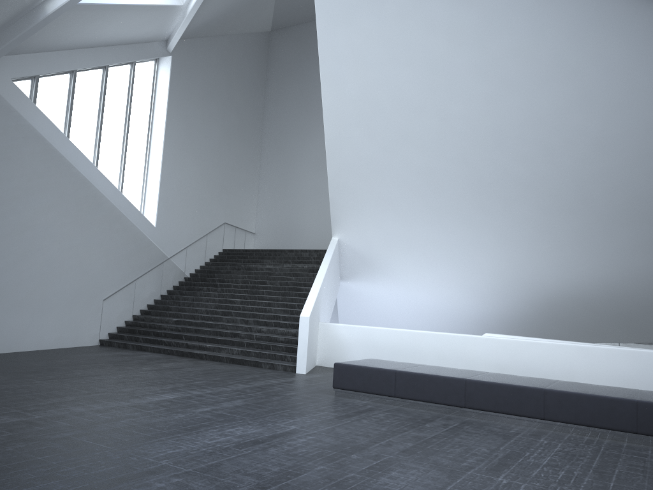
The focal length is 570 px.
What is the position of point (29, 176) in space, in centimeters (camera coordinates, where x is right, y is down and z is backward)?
(-697, -161, -1325)

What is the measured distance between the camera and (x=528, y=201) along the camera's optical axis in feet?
42.9

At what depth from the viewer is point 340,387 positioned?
31.7 feet

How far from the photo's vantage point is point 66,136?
47.2ft

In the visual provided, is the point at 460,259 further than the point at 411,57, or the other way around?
the point at 460,259

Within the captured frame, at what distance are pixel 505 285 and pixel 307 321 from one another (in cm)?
615

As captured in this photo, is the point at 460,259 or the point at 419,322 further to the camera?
the point at 419,322

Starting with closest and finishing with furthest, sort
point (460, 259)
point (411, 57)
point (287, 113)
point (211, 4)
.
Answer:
point (411, 57) < point (460, 259) < point (211, 4) < point (287, 113)

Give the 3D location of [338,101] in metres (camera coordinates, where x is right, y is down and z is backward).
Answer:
(0.31, -3.59, -14.17)

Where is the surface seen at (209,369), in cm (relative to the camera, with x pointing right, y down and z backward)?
(-254, 269, -1226)

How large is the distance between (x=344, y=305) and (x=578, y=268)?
9613 millimetres

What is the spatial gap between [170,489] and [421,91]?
10.2 meters

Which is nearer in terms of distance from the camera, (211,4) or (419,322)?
(211,4)

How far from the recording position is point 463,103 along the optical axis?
12180 millimetres

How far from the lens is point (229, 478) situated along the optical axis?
4.94 m

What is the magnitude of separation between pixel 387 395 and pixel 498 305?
322 inches

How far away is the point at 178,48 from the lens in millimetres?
19531

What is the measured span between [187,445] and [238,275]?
13877 millimetres

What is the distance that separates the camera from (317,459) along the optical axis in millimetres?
5728

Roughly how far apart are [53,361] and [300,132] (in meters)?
16.9

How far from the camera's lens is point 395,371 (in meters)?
9.19

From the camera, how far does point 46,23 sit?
11.1 meters

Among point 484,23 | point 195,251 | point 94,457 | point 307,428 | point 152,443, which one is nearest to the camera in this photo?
point 94,457
